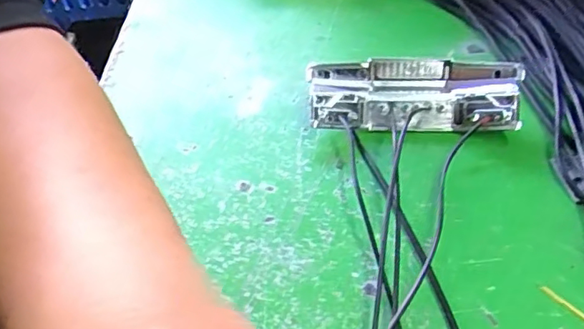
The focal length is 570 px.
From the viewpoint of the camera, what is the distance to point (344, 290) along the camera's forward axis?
218 mm

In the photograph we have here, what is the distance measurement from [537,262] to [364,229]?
6.8cm

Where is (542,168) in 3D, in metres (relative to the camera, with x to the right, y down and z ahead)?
(0.112, 0.002, 0.253)

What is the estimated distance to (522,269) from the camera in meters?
0.219

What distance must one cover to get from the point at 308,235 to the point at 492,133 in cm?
10.1

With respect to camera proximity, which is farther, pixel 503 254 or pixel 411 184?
pixel 411 184

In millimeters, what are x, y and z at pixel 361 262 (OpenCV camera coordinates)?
(28, 39, 226)

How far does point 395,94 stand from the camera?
0.281 meters

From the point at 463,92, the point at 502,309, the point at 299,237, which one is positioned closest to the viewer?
the point at 502,309

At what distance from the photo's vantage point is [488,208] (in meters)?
0.240

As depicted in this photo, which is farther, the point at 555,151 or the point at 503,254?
the point at 555,151

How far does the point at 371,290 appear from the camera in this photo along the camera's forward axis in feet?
0.709

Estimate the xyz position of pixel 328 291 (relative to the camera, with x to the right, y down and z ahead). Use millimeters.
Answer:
(14, 49, 218)

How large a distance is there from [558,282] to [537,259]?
0.012 meters

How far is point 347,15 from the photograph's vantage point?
0.367 m

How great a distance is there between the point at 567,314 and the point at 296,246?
0.340ft

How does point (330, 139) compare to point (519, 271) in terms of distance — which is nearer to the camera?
point (519, 271)

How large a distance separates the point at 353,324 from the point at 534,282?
0.071 meters

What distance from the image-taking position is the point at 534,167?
0.255 metres

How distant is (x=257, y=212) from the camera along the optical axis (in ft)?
0.821

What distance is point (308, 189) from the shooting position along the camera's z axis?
0.256m

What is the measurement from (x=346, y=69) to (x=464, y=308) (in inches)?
5.13

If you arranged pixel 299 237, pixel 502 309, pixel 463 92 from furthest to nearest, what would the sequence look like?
pixel 463 92
pixel 299 237
pixel 502 309
